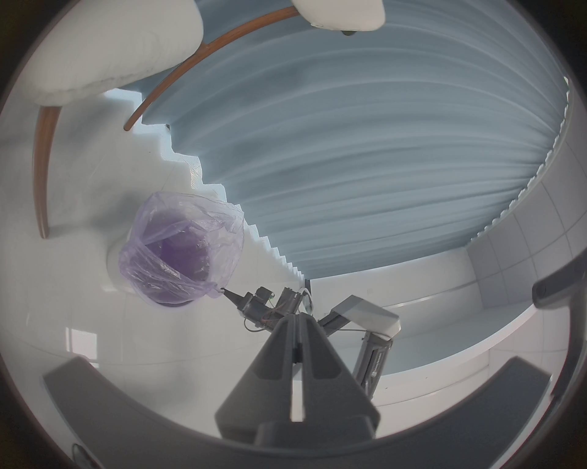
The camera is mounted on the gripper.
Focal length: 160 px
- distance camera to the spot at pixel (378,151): 62 cm
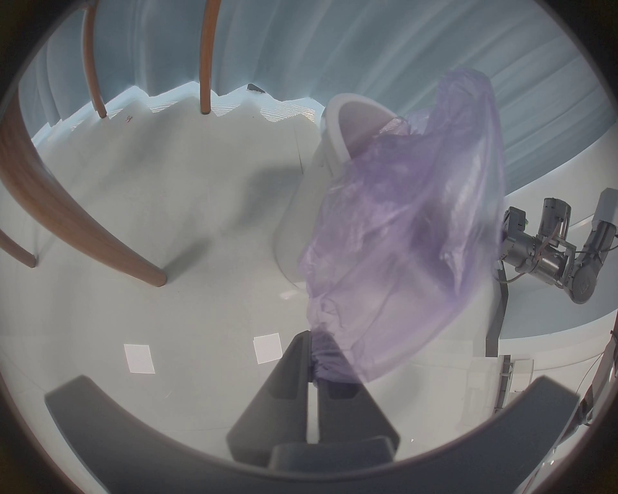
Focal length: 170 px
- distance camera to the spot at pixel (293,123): 43 cm
